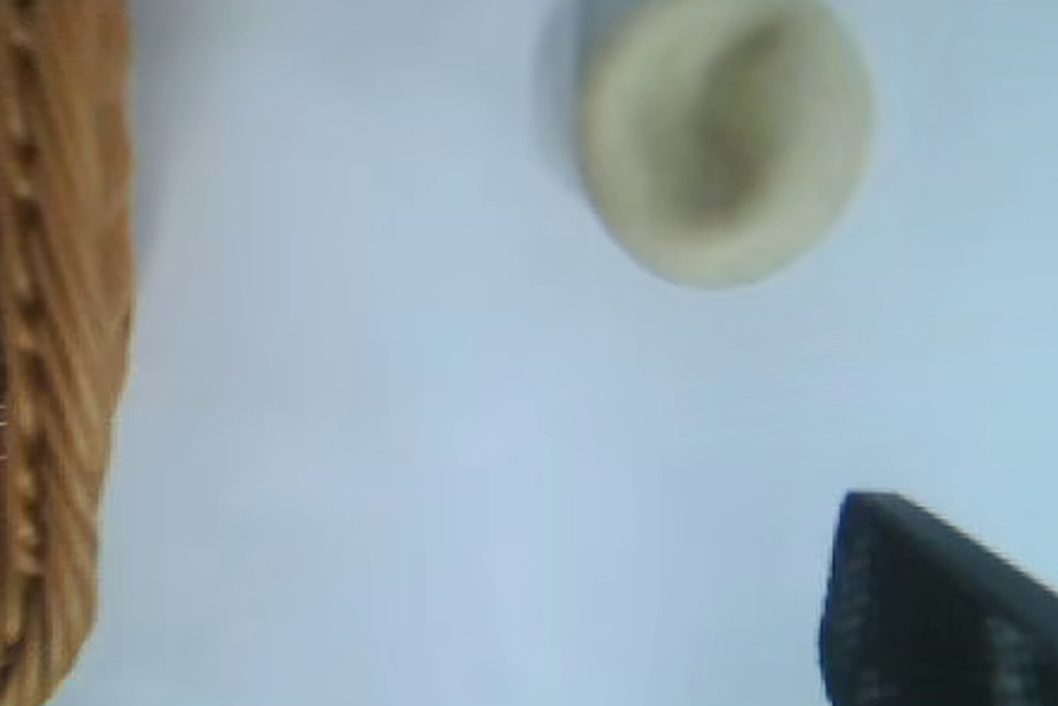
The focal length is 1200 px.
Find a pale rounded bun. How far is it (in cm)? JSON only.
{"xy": [725, 109], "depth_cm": 23.3}
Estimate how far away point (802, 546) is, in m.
0.272
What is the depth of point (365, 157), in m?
0.267
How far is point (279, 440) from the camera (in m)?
0.282
